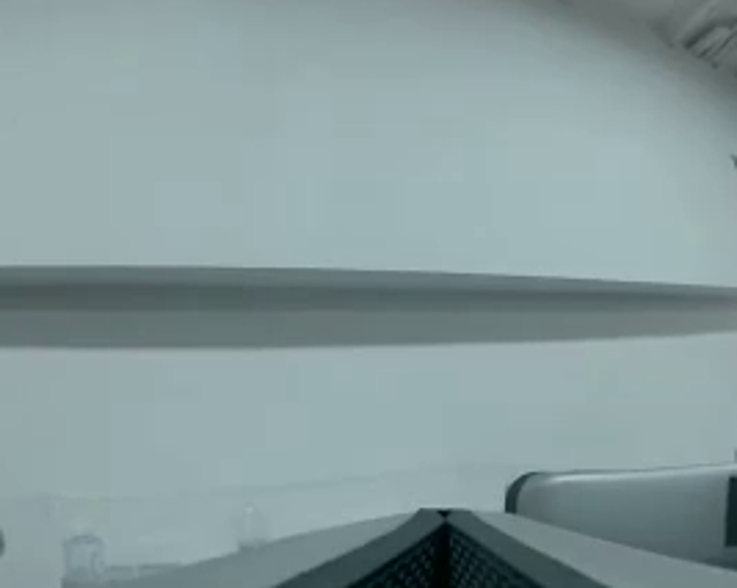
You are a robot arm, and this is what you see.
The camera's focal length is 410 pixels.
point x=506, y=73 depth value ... 136.8cm
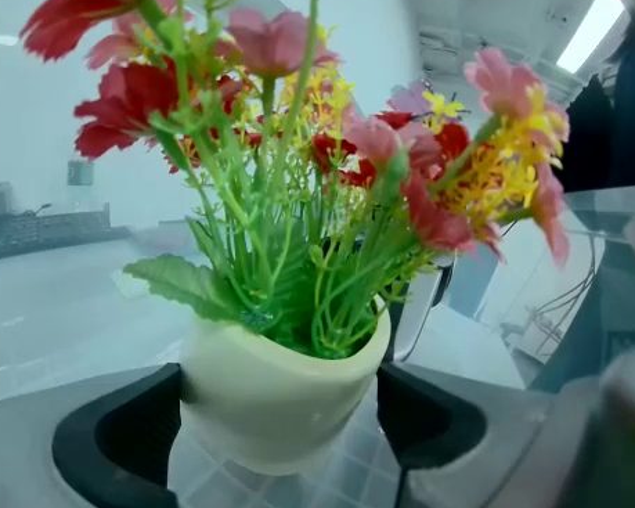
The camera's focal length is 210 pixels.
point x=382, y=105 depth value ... 143.4cm
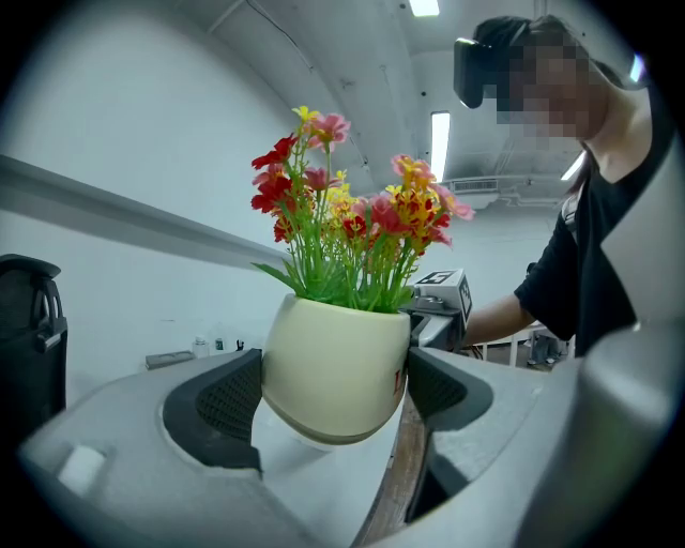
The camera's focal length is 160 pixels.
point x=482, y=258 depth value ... 250.7cm
